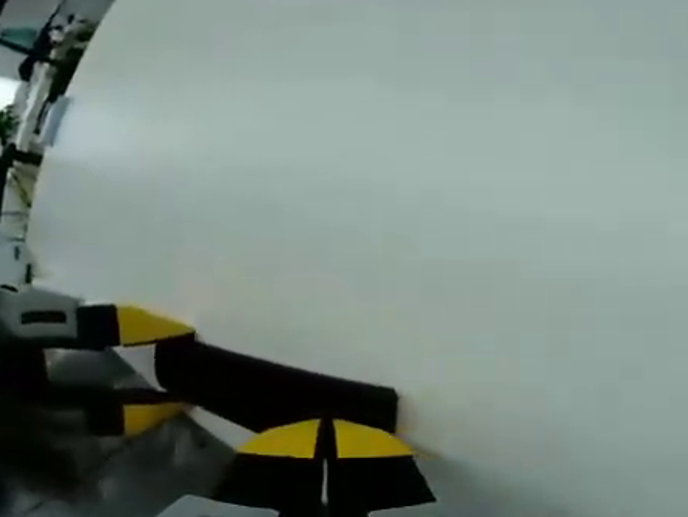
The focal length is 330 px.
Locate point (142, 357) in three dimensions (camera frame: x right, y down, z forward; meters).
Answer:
(-0.148, 0.074, 0.203)

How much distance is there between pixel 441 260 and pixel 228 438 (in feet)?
0.493

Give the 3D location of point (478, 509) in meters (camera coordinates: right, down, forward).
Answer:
(0.060, 0.107, 0.102)

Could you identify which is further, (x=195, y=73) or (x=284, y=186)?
(x=195, y=73)

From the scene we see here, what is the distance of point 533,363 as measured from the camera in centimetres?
10.4

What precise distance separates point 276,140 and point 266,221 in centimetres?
4.5

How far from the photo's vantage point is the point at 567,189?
10.4 centimetres

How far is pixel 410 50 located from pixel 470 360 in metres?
0.143

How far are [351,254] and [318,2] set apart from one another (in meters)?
0.168

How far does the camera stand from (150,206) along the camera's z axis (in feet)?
0.701

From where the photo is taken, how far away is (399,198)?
0.134 metres

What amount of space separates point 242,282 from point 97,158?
0.939 feet

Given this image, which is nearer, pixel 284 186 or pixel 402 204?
pixel 402 204

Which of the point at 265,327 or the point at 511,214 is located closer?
the point at 511,214

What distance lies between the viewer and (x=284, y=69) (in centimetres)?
17.0

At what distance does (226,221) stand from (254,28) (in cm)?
14.6

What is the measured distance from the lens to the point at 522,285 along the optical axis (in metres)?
0.110

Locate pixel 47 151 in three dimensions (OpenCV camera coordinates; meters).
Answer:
(-0.628, -0.234, 0.461)

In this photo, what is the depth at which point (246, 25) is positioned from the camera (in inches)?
7.60

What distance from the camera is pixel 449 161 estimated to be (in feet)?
0.413

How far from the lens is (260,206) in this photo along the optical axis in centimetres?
16.5

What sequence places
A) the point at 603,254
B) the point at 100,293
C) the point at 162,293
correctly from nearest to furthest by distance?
1. the point at 603,254
2. the point at 162,293
3. the point at 100,293

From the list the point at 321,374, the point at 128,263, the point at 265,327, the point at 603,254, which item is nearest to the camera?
the point at 603,254
